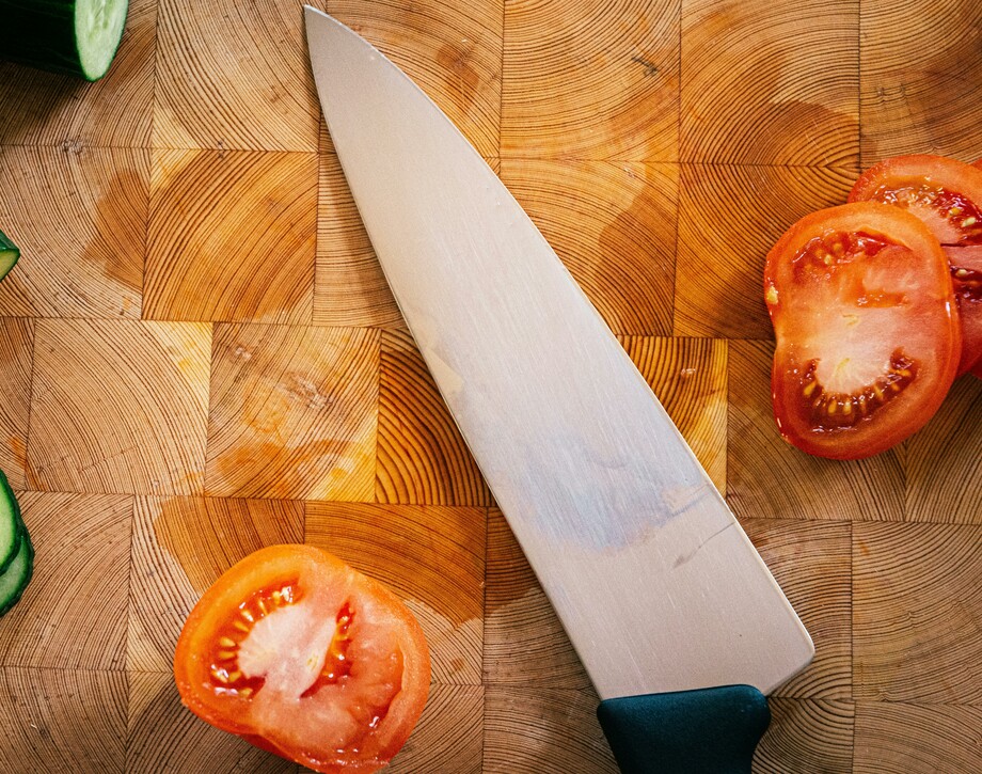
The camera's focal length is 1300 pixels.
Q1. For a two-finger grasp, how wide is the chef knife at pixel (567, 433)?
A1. 48 mm.

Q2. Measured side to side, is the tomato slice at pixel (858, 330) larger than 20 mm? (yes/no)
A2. Yes.

